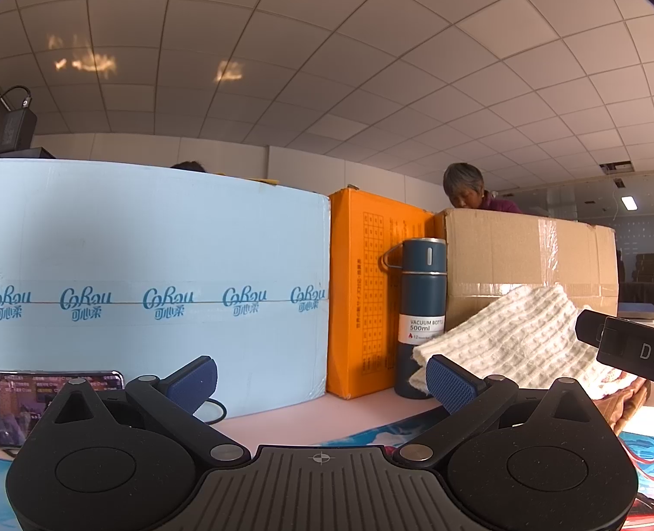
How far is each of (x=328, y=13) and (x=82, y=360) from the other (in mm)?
2300

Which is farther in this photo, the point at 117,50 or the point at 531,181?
the point at 531,181

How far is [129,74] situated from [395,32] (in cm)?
221.8

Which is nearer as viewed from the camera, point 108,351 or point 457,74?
point 108,351

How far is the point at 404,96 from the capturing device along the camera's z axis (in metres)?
2.746

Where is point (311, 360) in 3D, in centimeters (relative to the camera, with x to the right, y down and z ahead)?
(-2.0, 12.2, 40.4)

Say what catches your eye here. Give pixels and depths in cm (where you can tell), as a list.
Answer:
- light blue box [149, 285]: 27.9 cm
- taped cardboard box [529, 259]: 47.0 cm
- orange box [361, 306]: 42.6 cm
- pink table [304, 419]: 34.5 cm
- phone [19, 397]
- dark blue vacuum bottle [421, 315]: 41.0 cm

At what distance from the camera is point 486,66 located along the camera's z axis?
6.728 ft

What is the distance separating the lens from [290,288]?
38.5 centimetres

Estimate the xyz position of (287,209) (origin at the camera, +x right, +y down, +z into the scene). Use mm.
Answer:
(-48, -68, 387)

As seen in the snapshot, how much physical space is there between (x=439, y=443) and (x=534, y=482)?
25 millimetres

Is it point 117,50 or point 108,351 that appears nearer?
point 108,351

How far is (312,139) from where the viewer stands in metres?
3.868

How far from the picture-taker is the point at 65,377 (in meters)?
0.209

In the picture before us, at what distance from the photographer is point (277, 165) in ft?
13.345

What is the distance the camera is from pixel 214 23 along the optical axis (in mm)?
1683

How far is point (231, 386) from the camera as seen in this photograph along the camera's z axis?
32.9 cm

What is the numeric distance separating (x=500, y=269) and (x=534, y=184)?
5501 millimetres
